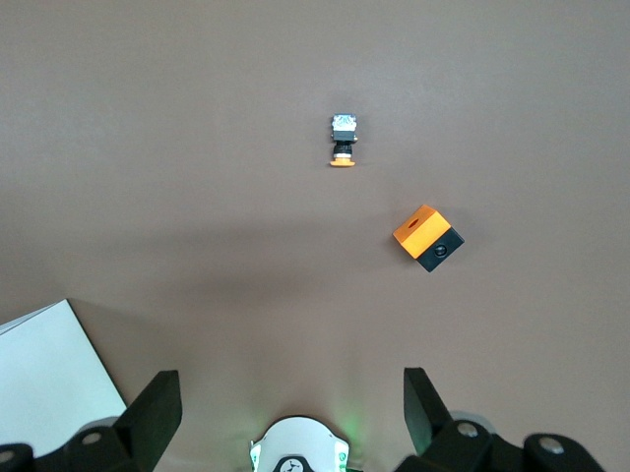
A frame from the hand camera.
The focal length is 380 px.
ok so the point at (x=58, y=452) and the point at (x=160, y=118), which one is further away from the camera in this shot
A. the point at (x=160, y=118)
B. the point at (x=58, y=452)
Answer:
A. the point at (x=160, y=118)
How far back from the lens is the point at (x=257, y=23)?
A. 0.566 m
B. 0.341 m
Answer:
A. 0.566 m
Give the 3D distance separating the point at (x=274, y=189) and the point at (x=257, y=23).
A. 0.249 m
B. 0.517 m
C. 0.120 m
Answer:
A. 0.249 m
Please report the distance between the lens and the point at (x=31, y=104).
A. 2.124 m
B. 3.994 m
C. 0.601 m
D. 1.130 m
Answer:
C. 0.601 m
